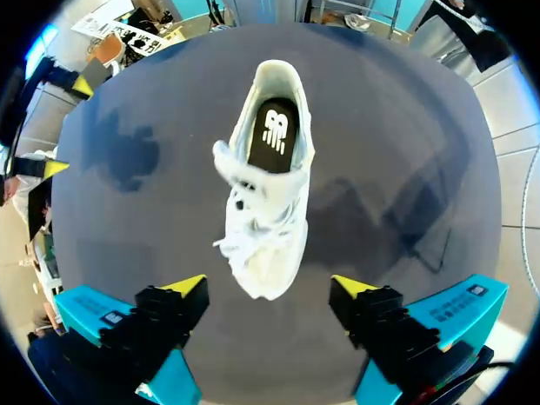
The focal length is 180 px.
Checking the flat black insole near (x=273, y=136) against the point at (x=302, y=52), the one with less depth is the flat black insole near (x=273, y=136).
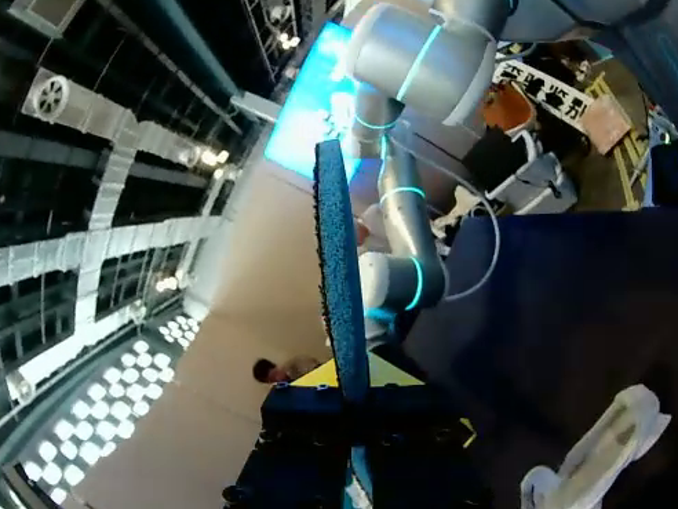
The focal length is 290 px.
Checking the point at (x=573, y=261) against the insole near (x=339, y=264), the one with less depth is the insole near (x=339, y=264).
